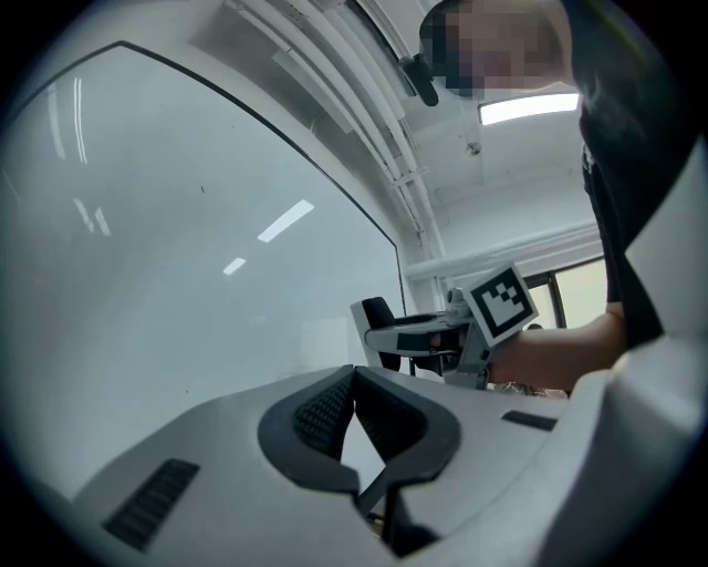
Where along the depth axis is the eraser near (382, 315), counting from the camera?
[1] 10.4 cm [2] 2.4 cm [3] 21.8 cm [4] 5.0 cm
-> [3] 21.8 cm
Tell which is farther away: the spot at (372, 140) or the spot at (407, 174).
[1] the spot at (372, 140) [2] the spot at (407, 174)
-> [2] the spot at (407, 174)
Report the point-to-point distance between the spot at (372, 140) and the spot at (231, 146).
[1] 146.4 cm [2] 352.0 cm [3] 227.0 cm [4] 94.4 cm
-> [1] 146.4 cm
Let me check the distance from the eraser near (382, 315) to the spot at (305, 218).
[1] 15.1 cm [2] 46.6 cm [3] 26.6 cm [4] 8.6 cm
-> [3] 26.6 cm
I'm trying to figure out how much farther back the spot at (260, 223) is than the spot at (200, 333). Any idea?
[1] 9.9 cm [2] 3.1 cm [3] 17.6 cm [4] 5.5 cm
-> [1] 9.9 cm
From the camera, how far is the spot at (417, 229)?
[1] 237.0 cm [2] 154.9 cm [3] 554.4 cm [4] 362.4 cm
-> [1] 237.0 cm
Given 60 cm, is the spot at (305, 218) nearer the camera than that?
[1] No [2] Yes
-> [2] Yes
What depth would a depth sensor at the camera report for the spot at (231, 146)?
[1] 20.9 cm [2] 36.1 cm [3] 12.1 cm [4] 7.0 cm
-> [1] 20.9 cm
